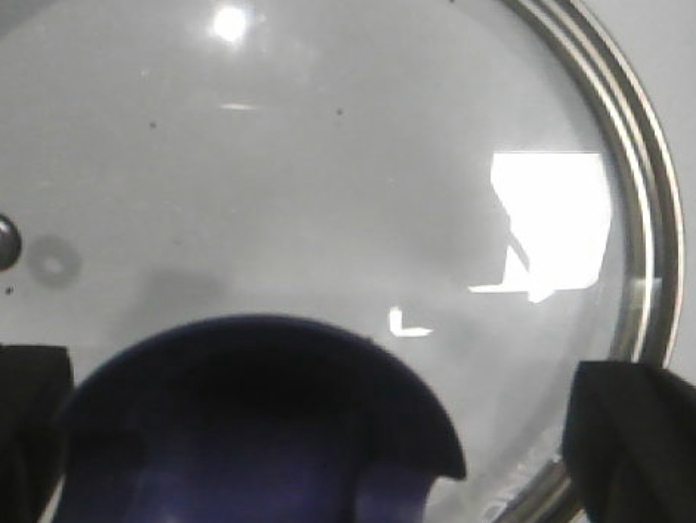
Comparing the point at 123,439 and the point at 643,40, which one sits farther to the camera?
the point at 643,40

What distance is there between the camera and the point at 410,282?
156mm

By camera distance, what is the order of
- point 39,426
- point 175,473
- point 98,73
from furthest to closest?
point 98,73
point 175,473
point 39,426

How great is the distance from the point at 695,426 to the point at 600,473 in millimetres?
13

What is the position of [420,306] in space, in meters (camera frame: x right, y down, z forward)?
(0.016, 0.010, 0.159)

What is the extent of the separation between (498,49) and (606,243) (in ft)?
0.161

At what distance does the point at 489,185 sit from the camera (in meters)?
0.150

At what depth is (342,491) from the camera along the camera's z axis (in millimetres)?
113

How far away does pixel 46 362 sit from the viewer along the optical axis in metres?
0.094

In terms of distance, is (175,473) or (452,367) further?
(452,367)

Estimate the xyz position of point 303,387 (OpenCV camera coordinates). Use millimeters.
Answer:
(-7, 19, 108)

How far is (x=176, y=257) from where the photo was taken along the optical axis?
0.148 metres

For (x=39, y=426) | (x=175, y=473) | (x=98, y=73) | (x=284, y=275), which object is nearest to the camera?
(x=39, y=426)

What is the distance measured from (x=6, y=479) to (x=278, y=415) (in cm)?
4.1

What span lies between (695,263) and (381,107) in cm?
7.9

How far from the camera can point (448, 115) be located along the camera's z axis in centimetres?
14.3

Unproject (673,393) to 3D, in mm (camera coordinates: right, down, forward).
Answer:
(41, 17, 95)

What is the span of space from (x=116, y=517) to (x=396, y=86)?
0.090 meters

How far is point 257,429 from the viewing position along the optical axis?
11.0cm

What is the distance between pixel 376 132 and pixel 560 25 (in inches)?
1.55

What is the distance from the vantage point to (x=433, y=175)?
0.148 m

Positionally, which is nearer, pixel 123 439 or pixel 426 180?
pixel 123 439

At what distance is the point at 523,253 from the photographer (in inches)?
6.17
